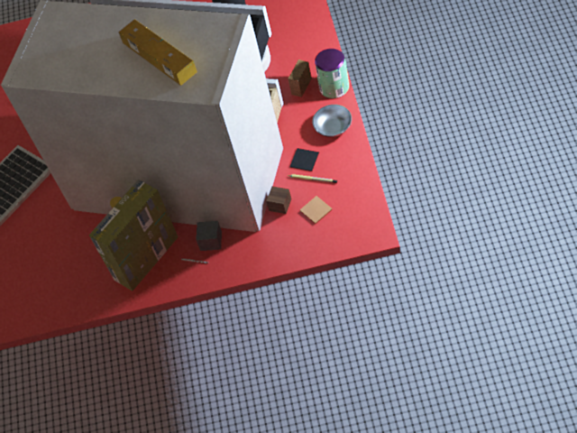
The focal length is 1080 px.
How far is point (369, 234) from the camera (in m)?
2.44
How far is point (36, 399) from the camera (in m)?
3.18
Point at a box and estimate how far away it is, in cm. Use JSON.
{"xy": [299, 78], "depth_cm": 264.6}
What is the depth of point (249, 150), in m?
2.34
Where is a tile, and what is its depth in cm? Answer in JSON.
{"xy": [315, 209], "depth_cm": 249.5}
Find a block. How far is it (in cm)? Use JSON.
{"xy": [279, 199], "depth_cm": 248.1}
